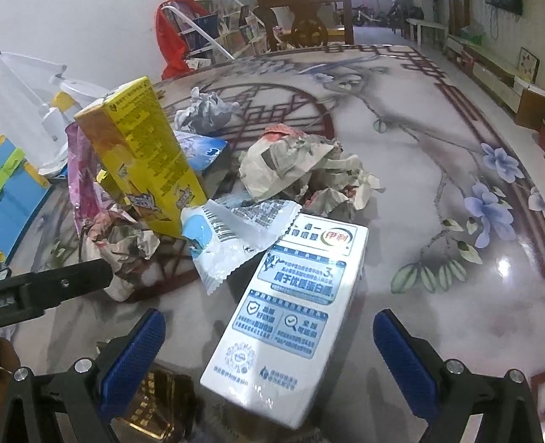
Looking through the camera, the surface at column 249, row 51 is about 118.1 centimetres away.
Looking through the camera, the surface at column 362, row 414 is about 10.5 centimetres away.
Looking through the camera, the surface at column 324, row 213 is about 17.0 centimetres away.
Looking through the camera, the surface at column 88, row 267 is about 12.5 centimetres away.
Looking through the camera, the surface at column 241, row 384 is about 9.7 centimetres away.
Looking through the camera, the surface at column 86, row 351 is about 16.0 centimetres away.
